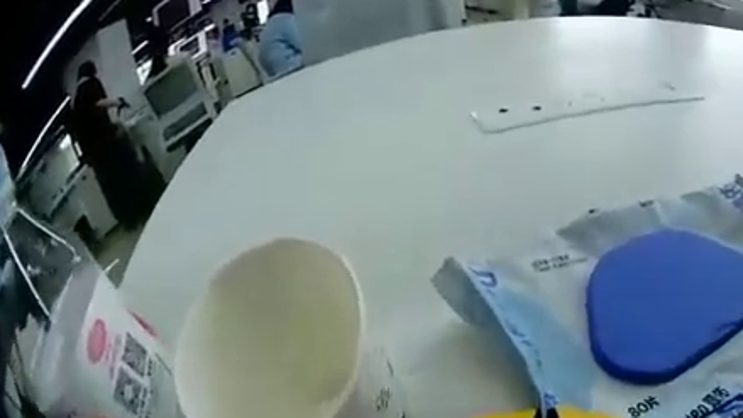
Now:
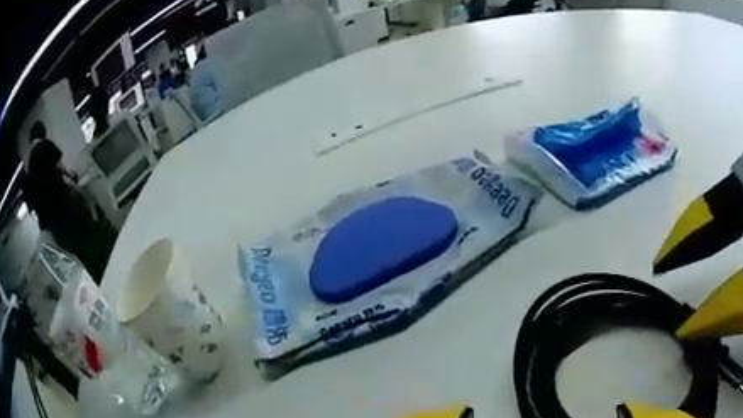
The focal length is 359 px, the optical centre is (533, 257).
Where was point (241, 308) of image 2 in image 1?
[426, 367]
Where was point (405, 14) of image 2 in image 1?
[483, 0]
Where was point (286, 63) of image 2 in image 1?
[382, 25]
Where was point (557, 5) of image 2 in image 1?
[647, 12]
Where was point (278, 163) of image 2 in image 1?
[422, 133]
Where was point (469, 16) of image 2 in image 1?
[562, 9]
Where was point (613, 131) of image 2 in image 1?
out of view
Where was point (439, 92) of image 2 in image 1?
[620, 88]
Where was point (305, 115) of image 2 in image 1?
[439, 81]
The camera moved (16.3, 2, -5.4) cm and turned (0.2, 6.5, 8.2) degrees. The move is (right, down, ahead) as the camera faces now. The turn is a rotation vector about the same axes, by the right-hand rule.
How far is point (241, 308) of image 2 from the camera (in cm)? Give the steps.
Same point in image 1: (426, 367)
Lens distortion: too large to triangulate
Estimated depth ≈ 20.2 cm
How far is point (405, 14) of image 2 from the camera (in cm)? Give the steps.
Same point in image 1: (483, 0)
Lens distortion: too large to triangulate
Estimated depth ≈ 375.3 cm
